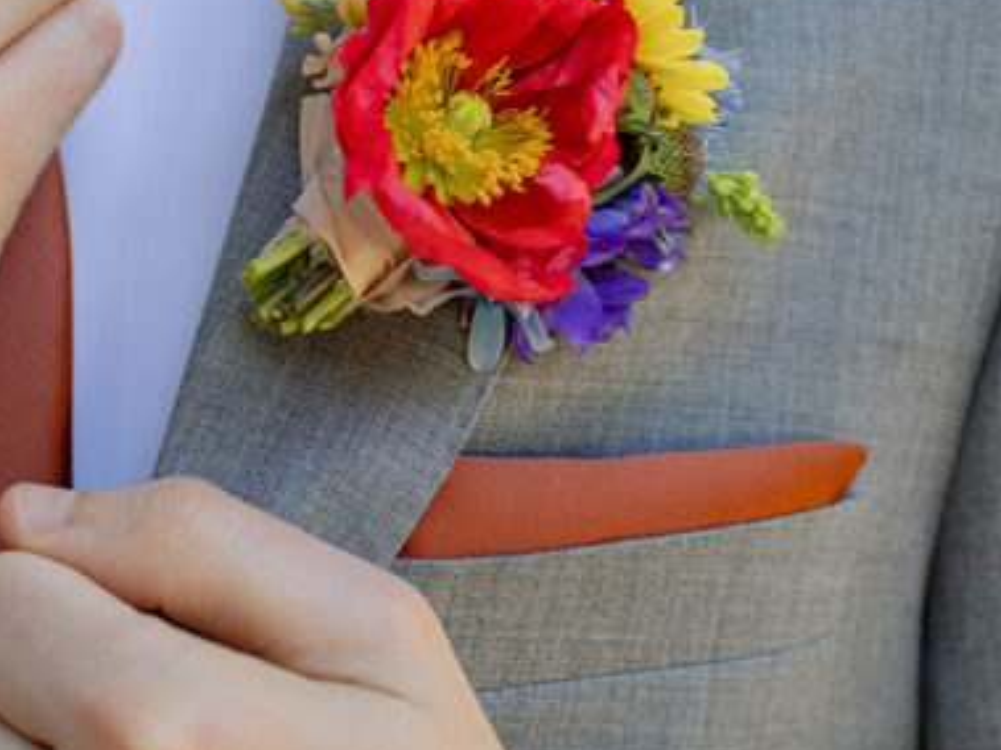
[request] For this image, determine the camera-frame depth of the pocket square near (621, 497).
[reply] around 78.3 cm
